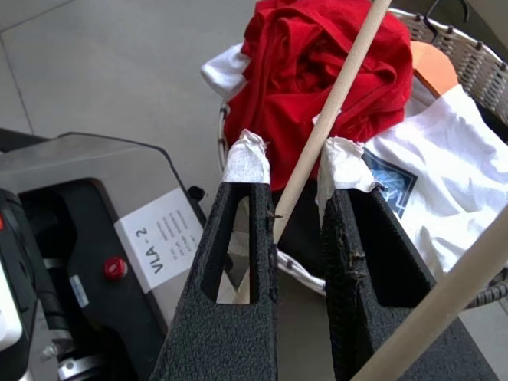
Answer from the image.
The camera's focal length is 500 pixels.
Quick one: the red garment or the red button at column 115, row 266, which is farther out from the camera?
red button

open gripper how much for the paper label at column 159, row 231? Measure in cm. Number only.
9.7

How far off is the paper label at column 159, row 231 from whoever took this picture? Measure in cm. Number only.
62.1

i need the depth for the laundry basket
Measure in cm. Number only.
58.3

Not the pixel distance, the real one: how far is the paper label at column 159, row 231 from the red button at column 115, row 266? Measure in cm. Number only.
6.7

